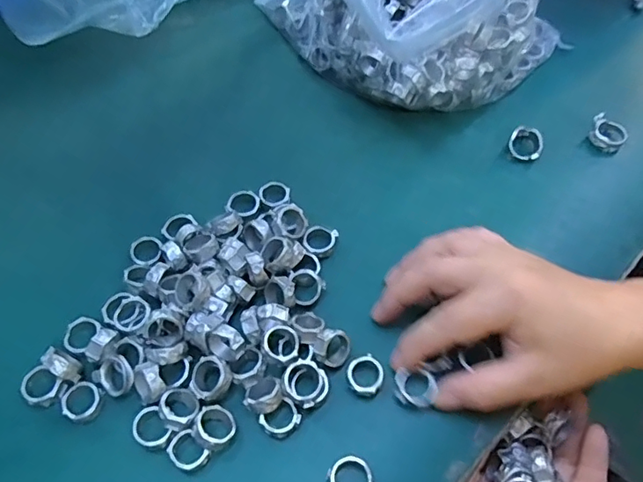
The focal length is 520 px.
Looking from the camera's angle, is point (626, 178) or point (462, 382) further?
point (626, 178)

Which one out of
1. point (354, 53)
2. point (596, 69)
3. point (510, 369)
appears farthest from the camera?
point (596, 69)

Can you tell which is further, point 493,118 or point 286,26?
point 286,26

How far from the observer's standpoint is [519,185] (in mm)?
382

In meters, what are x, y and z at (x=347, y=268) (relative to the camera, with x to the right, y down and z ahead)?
(0.018, 0.019, 0.349)

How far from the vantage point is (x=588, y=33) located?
475 mm

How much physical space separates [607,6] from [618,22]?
2.4cm

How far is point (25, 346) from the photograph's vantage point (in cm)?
30.6

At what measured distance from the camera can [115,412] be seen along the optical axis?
0.29m

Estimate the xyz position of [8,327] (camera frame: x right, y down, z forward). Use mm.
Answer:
(-190, 53, 313)

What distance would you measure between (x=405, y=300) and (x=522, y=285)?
0.07 meters

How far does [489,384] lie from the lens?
272 mm

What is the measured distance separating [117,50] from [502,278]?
38.6cm

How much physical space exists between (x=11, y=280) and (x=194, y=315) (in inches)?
5.11

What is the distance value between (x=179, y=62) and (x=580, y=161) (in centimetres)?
34.5

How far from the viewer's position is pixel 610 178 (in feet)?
1.26

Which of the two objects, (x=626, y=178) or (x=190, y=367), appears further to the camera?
(x=626, y=178)

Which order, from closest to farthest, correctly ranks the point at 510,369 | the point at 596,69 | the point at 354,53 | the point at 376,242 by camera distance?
the point at 510,369 → the point at 376,242 → the point at 354,53 → the point at 596,69

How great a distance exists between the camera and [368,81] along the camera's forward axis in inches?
15.76

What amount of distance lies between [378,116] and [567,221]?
164 mm

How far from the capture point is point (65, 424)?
283 millimetres

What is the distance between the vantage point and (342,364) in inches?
11.84

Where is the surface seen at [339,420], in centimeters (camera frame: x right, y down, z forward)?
(1.0, 10.0, 28.6)
